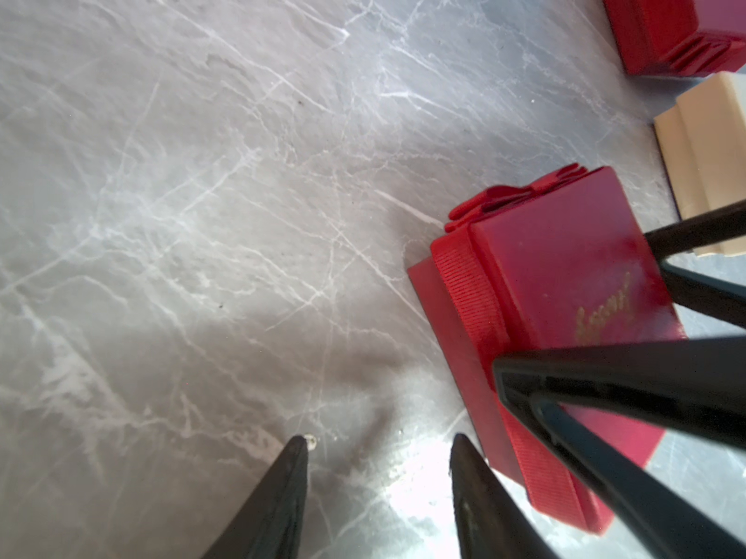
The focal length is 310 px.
Prompt: How big is the gap between the gripper tips and the cream box at pixel (738,160)?
Options: 14 cm | 34 cm | 22 cm
Response: 22 cm

